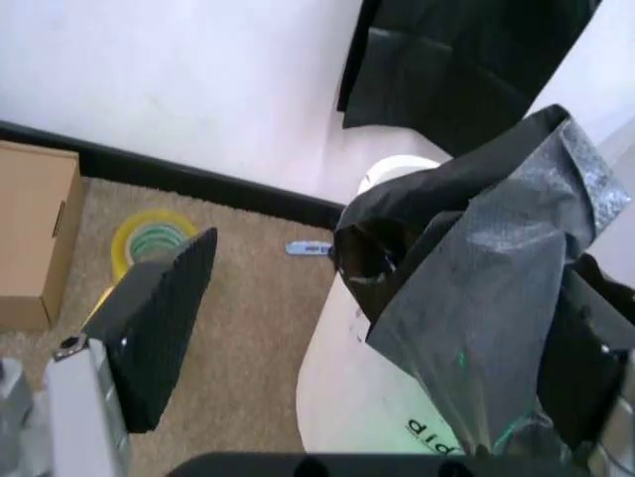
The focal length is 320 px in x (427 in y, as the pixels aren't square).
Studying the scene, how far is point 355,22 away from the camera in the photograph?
18.04 inches

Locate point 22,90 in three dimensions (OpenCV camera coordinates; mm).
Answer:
(-416, -157, 445)

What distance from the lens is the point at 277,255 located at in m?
0.595

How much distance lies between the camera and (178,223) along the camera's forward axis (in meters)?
0.500

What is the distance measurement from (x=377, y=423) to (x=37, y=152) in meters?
0.522

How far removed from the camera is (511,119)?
1.698ft

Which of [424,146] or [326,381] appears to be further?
[424,146]

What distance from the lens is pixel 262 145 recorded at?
55.2 cm

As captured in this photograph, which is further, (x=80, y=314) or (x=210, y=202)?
(x=210, y=202)

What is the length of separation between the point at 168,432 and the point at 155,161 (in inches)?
12.79

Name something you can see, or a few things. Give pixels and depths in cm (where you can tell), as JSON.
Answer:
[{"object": "garbage bag", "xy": [476, 268]}, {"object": "bin", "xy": [346, 388], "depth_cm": 32.5}]

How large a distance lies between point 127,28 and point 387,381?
1.500 ft

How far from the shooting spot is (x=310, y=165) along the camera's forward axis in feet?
1.936

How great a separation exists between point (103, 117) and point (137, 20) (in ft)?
0.444

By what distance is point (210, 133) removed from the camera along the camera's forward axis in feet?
1.722

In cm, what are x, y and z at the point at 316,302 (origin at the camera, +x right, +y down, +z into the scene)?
(-0.4, 8.4, 57.6)

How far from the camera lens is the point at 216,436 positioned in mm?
406

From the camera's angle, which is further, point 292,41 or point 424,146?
point 424,146
